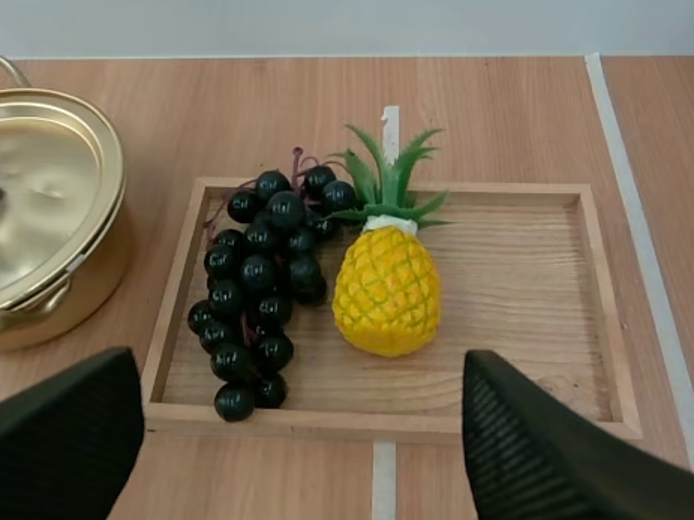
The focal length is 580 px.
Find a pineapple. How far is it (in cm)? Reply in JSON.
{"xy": [387, 282], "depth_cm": 29.1}
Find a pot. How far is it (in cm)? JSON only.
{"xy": [8, 227], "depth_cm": 31.5}
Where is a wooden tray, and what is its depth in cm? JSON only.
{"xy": [520, 257], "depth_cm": 36.4}
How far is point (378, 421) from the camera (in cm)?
29.7
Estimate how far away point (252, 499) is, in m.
0.300
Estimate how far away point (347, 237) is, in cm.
37.5
